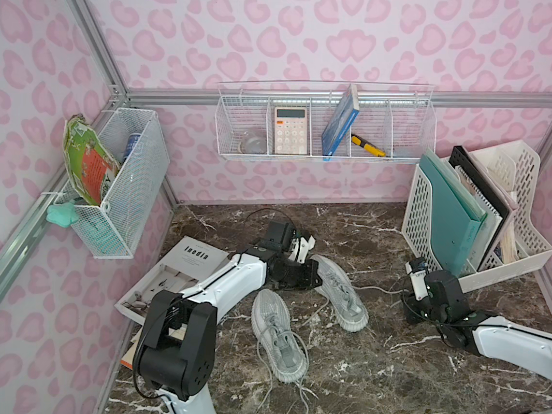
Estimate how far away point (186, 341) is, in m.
0.484
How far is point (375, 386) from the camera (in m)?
0.848
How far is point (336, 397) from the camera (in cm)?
83.5
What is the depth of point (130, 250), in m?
0.813
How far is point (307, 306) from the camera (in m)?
0.984
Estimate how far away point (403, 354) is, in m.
0.897
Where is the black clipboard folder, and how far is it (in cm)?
(460, 157), 91.0 cm
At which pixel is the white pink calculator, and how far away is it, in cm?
(290, 124), 96.4 cm
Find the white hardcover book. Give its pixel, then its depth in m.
(192, 258), 1.034 m
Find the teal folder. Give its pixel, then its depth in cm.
(458, 217), 78.5 cm
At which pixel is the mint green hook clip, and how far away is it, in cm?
(63, 215), 63.9 cm
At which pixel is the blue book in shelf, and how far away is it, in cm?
(344, 115), 89.2 cm
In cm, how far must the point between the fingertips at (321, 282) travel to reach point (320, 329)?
12.5
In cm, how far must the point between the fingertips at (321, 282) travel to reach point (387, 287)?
20.9
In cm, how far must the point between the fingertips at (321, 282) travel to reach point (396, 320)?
22.6
